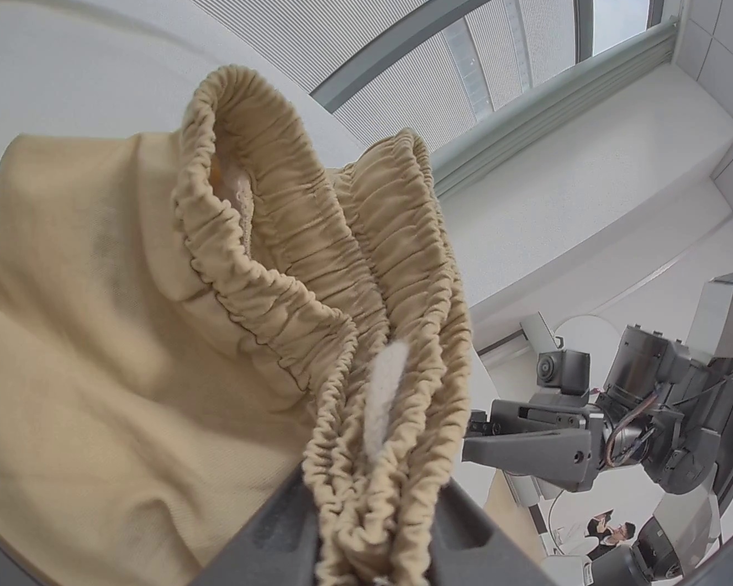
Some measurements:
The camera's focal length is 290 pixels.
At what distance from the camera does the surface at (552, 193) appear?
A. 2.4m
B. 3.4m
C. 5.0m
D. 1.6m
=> D
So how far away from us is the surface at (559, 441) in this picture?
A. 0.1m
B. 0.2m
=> A
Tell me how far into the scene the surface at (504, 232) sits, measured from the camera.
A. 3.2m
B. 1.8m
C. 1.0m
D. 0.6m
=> B
